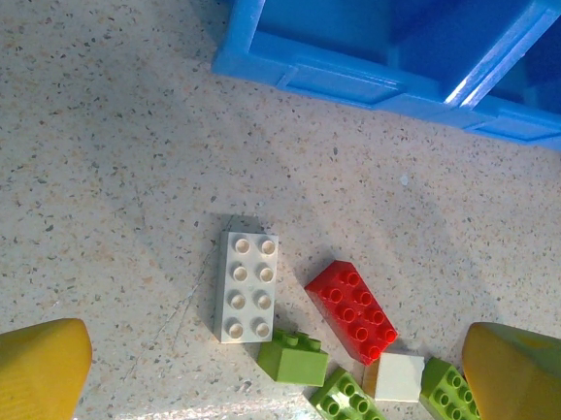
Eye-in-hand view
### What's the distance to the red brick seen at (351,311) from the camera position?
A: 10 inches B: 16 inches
A

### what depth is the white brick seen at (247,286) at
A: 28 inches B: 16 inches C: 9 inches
C

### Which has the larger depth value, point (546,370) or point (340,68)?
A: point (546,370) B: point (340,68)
B

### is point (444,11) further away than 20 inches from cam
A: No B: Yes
A

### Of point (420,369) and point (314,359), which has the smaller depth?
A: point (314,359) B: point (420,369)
A

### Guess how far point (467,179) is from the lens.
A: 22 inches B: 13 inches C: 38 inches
B

